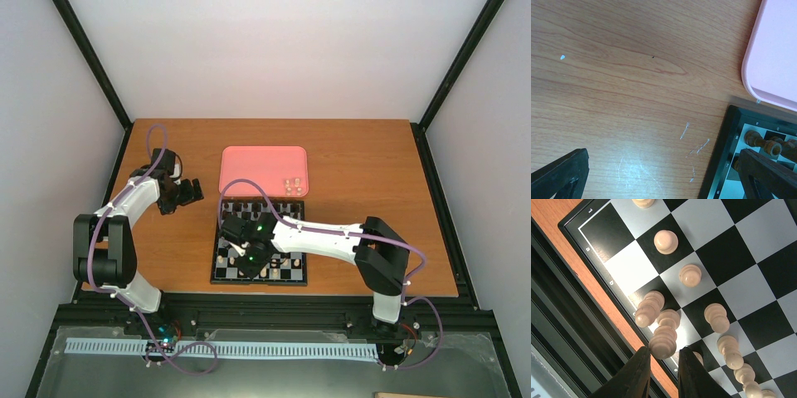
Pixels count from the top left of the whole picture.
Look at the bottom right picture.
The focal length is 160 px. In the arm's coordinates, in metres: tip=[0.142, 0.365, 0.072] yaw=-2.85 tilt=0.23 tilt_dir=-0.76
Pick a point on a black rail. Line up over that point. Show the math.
Black rail: pixel (556, 335)
Spot straight below the gripper: (666, 355)
Gap right in the image ≈ -0.128 m
Gap up in the image ≈ -0.027 m, after correcting for the viewing angle (in raw pixels, the point is above the landing spot)
Image right, in the arm's axes = (cos(yaw), sin(yaw)) = (cos(-2.85), sin(-2.85)) = (-0.958, -0.287)
Image up, in the arm's axes = (-sin(yaw), cos(yaw)) = (0.287, -0.958)
Move = gap right * image right + gap up * image up = -0.128 * (-0.958, -0.287) + (-0.027) * (0.287, -0.958) = (0.115, 0.063) m
New position = tip + move = (0.142, 0.365) + (0.115, 0.063) = (0.257, 0.428) m
Distance to move = sqrt(0.115^2 + 0.063^2) = 0.131 m
Lined up already (within 0.02 m)? 0.131 >= 0.02, so no
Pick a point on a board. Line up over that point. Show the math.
Board: pixel (739, 249)
Spot straight below the gripper: (666, 355)
Gap right in the image ≈ 0.047 m
Gap up in the image ≈ 0.061 m
Image right, in the arm's axes = (cos(yaw), sin(yaw)) = (cos(-2.85), sin(-2.85)) = (-0.958, -0.287)
Image up, in the arm's axes = (-sin(yaw), cos(yaw)) = (0.287, -0.958)
Move = gap right * image right + gap up * image up = 0.047 * (-0.958, -0.287) + 0.061 * (0.287, -0.958) = (-0.028, -0.072) m
New position = tip + move = (0.142, 0.365) + (-0.028, -0.072) = (0.114, 0.293) m
Distance to move = sqrt((-0.028)^2 + (-0.072)^2) = 0.077 m
Lined up already (within 0.02 m)? 0.077 >= 0.02, so no
